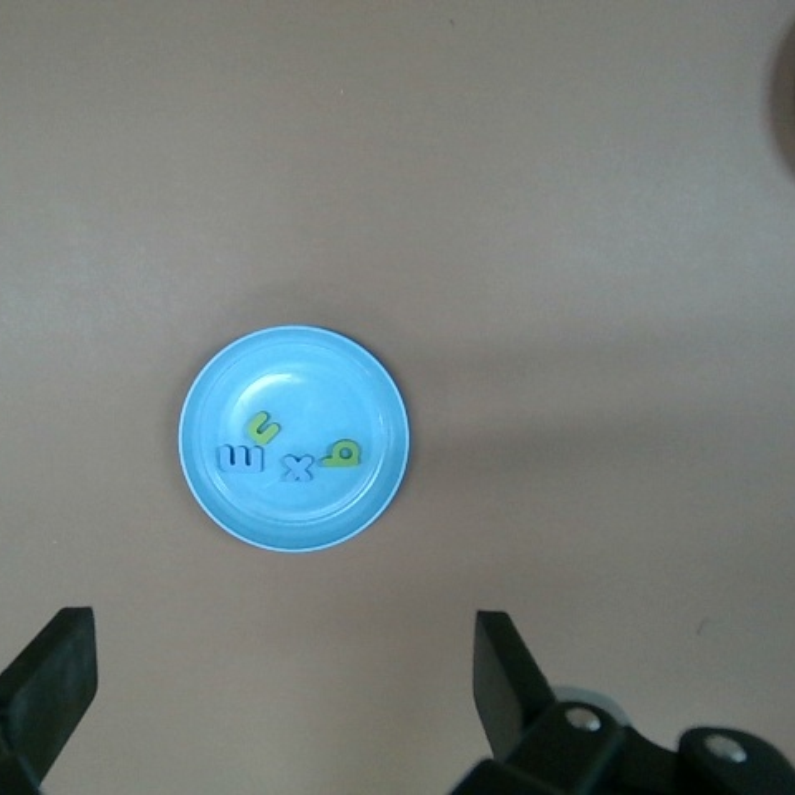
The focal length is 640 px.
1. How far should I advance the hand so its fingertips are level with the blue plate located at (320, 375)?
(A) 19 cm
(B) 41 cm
B
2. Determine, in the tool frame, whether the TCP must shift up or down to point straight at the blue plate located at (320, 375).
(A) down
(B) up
B
